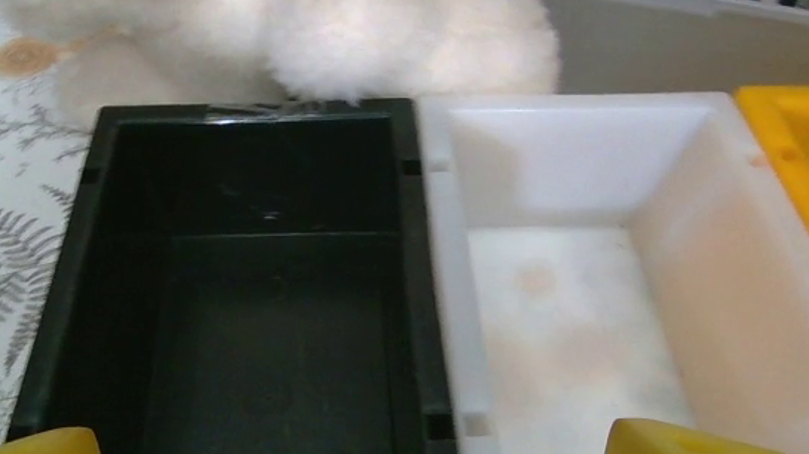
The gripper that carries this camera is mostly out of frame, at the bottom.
The axial distance from the jaws to the black plastic bin seen at (x=239, y=325) is 14.0 centimeters.
Compared with the fingertips, the black plastic bin seen at (x=239, y=325) sits off to the side by 4.5 centimeters to the left.
